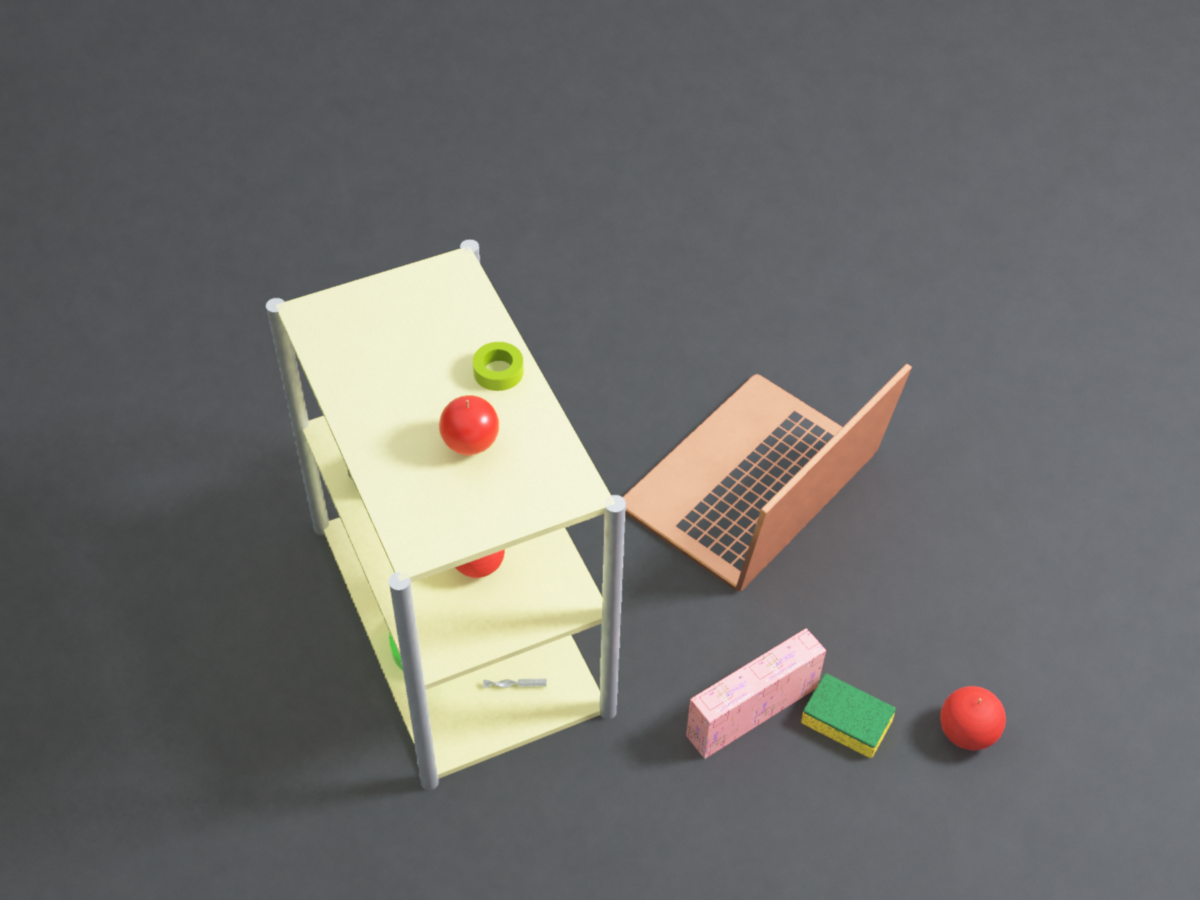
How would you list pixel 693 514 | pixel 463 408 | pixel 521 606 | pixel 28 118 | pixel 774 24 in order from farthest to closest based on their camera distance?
1. pixel 774 24
2. pixel 28 118
3. pixel 693 514
4. pixel 521 606
5. pixel 463 408

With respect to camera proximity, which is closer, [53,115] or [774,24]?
[53,115]

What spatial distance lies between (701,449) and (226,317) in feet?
2.393

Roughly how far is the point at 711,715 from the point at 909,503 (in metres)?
0.481

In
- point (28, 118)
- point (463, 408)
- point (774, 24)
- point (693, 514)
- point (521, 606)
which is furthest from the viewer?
point (774, 24)

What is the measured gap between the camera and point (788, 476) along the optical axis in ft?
7.206

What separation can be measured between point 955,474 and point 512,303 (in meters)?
0.689

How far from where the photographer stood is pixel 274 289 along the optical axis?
2416mm

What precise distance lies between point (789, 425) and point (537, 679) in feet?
1.746

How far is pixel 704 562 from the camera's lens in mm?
2109

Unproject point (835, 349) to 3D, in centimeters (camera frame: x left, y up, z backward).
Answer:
(-34.2, 14.6, -235.7)

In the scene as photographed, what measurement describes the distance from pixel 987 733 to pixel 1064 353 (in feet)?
2.250

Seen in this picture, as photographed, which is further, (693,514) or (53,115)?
(53,115)

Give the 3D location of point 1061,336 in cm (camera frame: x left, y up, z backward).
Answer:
(-67.5, 16.6, -237.9)

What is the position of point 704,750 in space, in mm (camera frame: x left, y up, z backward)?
(-124, -358, -1934)

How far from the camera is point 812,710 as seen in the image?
76.97 inches

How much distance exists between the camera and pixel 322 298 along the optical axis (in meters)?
1.819

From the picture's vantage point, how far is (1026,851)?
188.0 centimetres

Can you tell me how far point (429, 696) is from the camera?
1.983m

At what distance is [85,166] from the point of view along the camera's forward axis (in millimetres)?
2576

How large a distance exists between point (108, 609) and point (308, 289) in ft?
1.953

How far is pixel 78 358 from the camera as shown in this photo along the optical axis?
2327 millimetres
